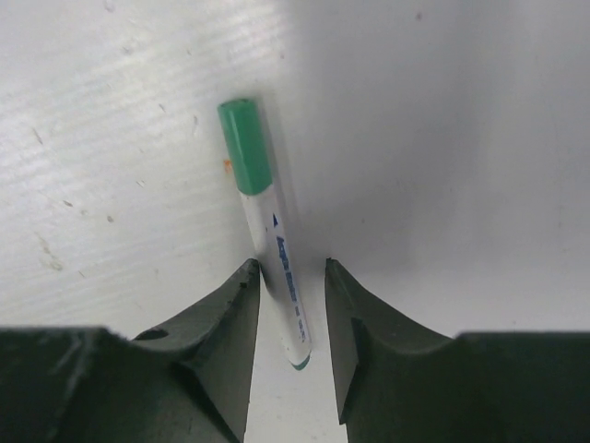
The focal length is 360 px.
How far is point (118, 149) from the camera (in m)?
0.129
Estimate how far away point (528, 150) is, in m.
0.122
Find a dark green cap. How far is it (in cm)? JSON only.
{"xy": [238, 114], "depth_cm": 11.2}
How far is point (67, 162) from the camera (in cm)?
13.2
